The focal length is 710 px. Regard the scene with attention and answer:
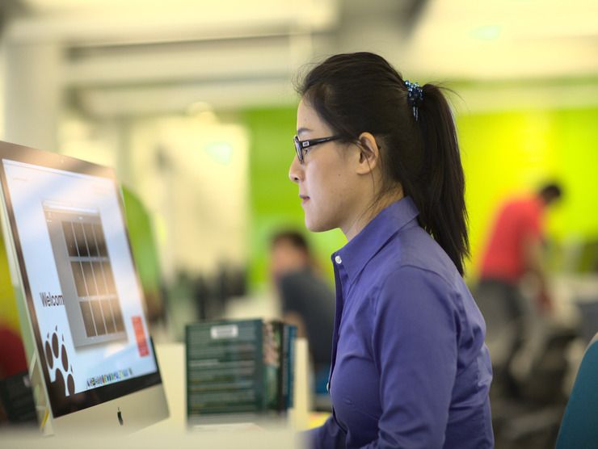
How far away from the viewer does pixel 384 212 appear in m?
1.27

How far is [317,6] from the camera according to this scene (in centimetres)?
561

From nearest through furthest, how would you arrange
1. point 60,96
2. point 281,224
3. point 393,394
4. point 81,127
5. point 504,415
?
1. point 393,394
2. point 504,415
3. point 60,96
4. point 81,127
5. point 281,224

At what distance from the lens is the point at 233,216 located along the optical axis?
8.80m

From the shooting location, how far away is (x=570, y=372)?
4715mm

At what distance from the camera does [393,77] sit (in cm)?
133

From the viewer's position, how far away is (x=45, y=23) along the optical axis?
5.60 meters

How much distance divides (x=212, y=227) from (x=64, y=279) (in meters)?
7.26

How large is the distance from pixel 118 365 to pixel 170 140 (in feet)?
24.2

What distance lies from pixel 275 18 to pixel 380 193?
4526mm

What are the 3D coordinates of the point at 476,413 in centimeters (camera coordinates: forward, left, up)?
(116, -29, -31)

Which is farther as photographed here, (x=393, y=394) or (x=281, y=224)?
(x=281, y=224)

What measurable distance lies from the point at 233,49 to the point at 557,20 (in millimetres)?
3066

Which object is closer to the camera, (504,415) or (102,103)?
(504,415)

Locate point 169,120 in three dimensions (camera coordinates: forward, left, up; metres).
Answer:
(8.45, 1.55, 1.24)

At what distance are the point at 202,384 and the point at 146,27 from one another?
14.8ft

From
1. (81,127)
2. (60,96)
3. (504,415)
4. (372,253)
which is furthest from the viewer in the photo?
(81,127)

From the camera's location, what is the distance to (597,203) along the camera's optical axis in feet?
28.6

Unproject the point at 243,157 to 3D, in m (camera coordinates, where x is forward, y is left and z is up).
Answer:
(9.16, 0.71, 0.87)

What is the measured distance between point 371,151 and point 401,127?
0.08m

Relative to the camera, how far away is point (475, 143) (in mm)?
9047

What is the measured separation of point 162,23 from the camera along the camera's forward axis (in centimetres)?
552

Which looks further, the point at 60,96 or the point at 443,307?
the point at 60,96
